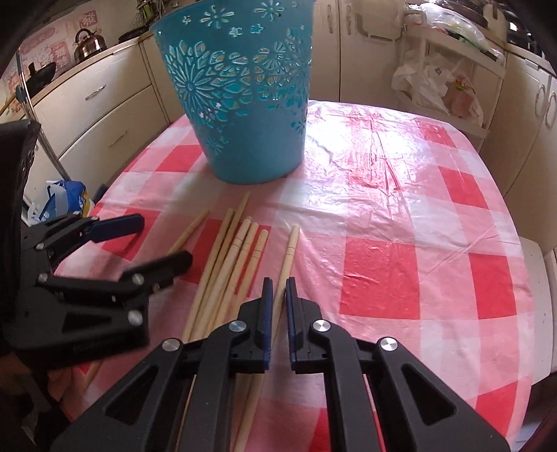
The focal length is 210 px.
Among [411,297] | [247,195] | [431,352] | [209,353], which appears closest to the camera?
[209,353]

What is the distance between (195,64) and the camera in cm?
9.4

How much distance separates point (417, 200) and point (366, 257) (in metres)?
0.082

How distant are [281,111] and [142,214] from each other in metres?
0.163

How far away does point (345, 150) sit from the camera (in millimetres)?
213

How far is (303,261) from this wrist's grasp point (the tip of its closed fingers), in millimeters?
26

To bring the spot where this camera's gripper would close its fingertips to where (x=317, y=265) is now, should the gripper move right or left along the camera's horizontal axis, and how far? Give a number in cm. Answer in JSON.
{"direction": "right", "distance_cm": 2.3}

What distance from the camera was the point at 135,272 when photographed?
98 mm

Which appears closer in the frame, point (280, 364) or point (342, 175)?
point (280, 364)

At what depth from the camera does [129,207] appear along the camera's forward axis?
0.193m

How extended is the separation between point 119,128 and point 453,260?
1.420m

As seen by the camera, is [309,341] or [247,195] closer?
[309,341]

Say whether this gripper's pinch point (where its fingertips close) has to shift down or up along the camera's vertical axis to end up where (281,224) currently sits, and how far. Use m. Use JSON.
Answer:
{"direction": "up", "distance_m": 0.044}

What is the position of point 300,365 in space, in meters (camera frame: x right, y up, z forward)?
(0.007, -0.049, 0.068)

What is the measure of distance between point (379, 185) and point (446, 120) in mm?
654

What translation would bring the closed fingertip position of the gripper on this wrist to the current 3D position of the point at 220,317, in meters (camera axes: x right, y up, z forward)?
(-0.038, -0.016, -0.007)

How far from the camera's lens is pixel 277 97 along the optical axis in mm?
128

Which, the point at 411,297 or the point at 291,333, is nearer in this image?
the point at 291,333

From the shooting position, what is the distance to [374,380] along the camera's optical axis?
60 millimetres

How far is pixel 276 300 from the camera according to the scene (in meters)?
0.125

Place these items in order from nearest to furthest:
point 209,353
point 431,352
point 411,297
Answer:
1. point 209,353
2. point 431,352
3. point 411,297

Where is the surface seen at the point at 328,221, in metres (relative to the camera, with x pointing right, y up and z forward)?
(0.036, 0.009, 0.160)

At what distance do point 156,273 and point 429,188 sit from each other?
0.776 ft

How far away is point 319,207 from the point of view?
0.556 feet

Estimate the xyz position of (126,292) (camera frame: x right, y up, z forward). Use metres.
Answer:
(-0.079, -0.030, 0.086)

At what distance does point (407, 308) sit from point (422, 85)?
2.295 feet

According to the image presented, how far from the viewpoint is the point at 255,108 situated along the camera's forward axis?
0.420ft
